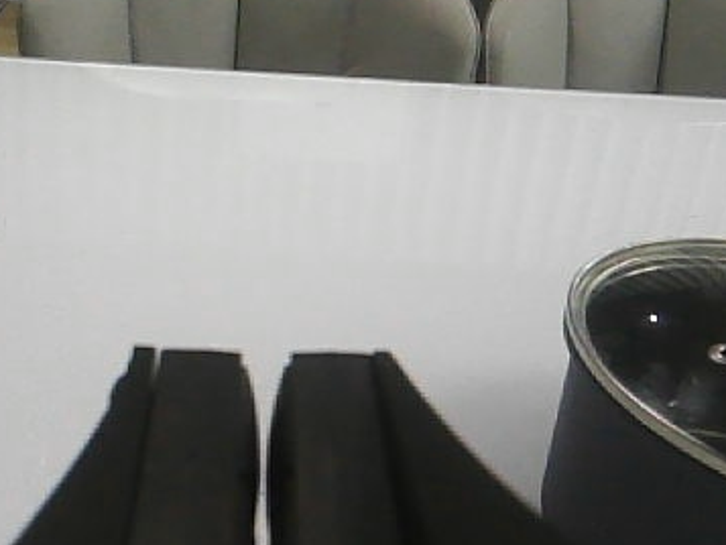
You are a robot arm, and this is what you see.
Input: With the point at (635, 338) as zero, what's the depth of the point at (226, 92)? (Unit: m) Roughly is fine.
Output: 0.38 meters
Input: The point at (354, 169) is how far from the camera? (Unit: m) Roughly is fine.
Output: 0.69 meters
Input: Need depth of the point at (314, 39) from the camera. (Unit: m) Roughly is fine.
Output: 1.12 meters
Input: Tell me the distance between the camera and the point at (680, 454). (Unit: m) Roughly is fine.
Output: 0.29 meters
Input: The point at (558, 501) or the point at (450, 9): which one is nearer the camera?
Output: The point at (558, 501)
